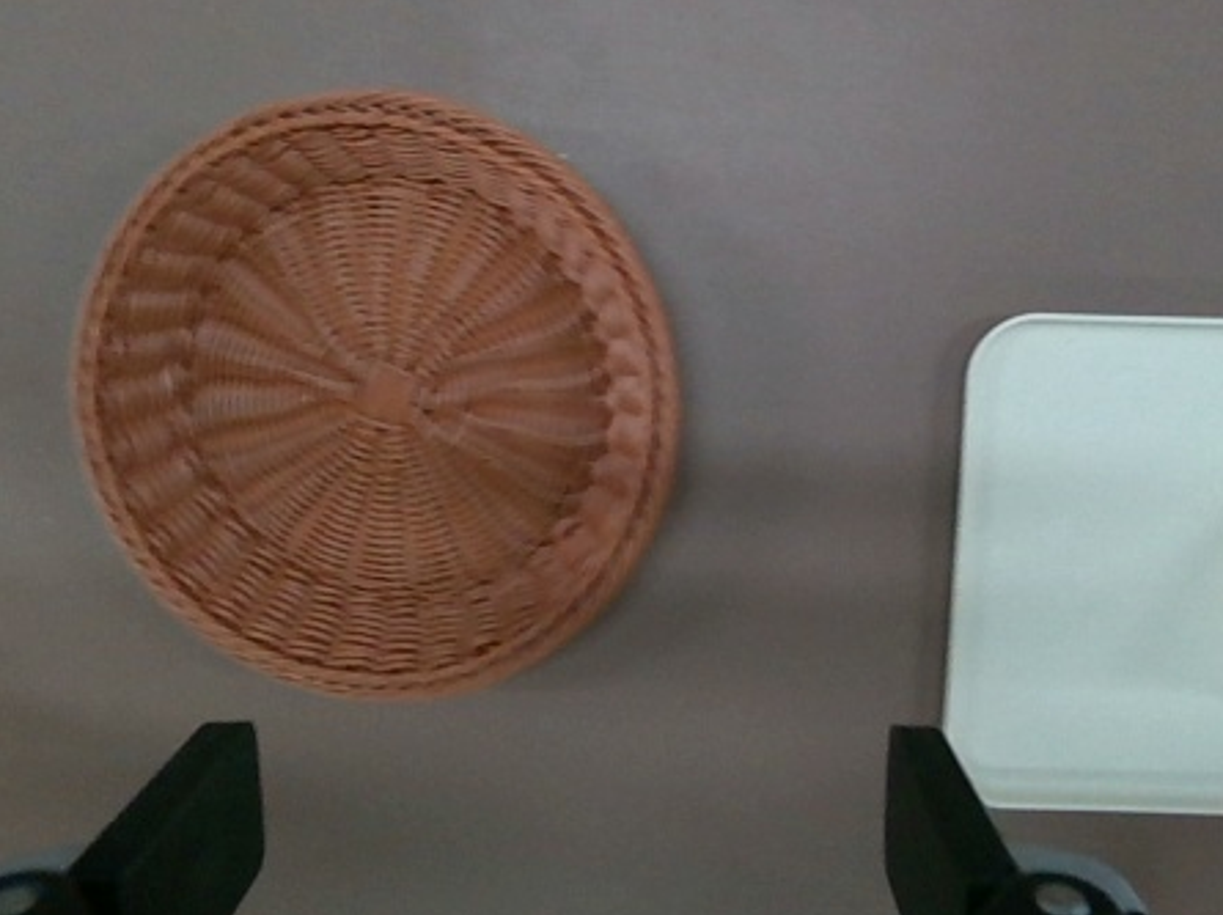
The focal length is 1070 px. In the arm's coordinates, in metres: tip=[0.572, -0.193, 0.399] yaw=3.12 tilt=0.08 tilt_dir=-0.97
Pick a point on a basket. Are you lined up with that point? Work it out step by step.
Basket: at (375, 380)
Going straight down, the gripper lands at: (663, 433)
Error right in the picture ≈ -0.150 m
Error up in the picture ≈ 0.022 m
Picture right, in the arm's axes = (cos(yaw), sin(yaw)) = (cos(3.12), sin(3.12)) = (-1.000, 0.022)
Picture up, in the arm's axes = (-sin(yaw), cos(yaw)) = (-0.022, -1.000)
Move = error right * picture right + error up * picture up = -0.150 * (-1.000, 0.022) + 0.022 * (-0.022, -1.000) = (0.150, -0.025) m
New position = tip + move = (0.572, -0.193) + (0.150, -0.025) = (0.722, -0.218) m
Length of the move = sqrt(0.150^2 + (-0.025)^2) = 0.152 m
Lined up (within 0.02 m)? 0.152 >= 0.02, so no
